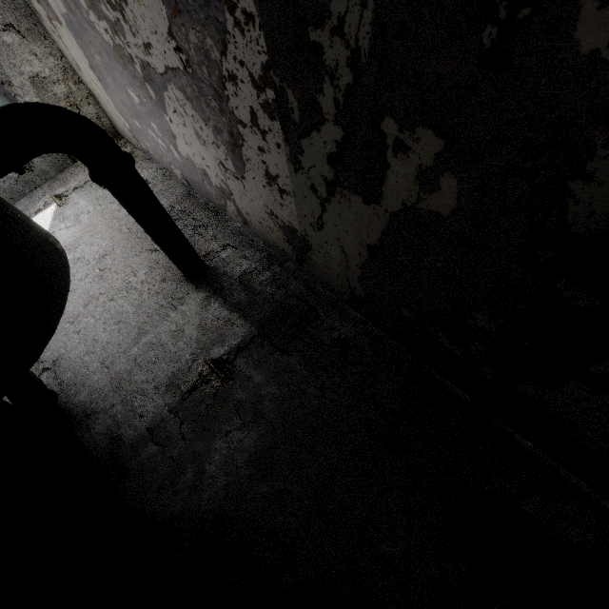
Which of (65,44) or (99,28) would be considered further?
(65,44)

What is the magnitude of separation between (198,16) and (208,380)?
19.3ft

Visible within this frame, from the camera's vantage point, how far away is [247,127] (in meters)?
4.55

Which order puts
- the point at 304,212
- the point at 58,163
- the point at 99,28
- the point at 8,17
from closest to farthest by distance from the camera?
the point at 304,212, the point at 99,28, the point at 8,17, the point at 58,163

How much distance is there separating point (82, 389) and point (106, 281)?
279 centimetres

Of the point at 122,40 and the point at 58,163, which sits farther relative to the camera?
the point at 58,163

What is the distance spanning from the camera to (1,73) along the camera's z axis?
311 inches

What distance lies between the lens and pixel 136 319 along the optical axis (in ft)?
24.2

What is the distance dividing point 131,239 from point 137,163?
3145 millimetres

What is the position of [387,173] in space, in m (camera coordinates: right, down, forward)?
(0.89, -1.40, 3.27)

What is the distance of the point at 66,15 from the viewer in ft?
21.1

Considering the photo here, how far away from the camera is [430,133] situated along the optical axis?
8.55 ft

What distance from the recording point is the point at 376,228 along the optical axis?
412 cm

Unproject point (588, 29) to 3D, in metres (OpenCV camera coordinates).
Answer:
(1.48, -1.44, 1.59)

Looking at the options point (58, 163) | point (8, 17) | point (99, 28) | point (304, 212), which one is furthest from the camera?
point (58, 163)

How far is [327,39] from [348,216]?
205cm

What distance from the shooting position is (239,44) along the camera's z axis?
3.45 meters

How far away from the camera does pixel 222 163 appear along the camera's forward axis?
244 inches

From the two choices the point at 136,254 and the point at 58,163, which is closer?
the point at 136,254

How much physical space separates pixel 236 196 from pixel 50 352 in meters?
5.76

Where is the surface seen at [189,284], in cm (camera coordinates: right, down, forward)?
(-288, -49, 765)

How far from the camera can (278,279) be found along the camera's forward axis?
7457 millimetres

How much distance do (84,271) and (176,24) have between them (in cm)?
659
